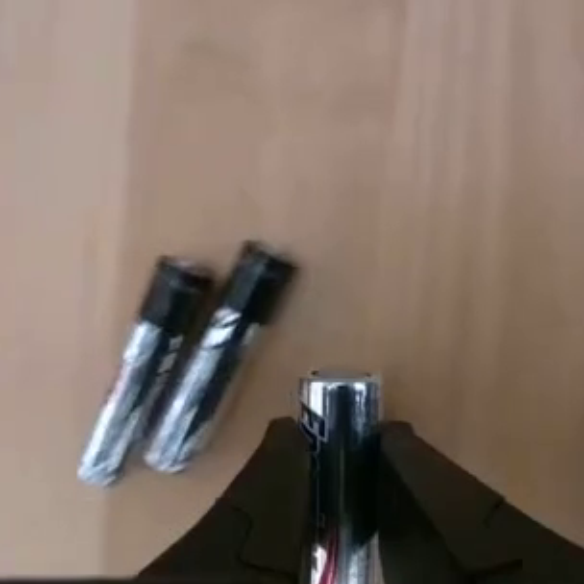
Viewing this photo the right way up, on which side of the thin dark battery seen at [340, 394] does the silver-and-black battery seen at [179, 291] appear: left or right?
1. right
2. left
2
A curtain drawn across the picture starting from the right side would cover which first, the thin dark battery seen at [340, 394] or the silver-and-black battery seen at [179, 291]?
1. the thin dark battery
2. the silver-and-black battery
1
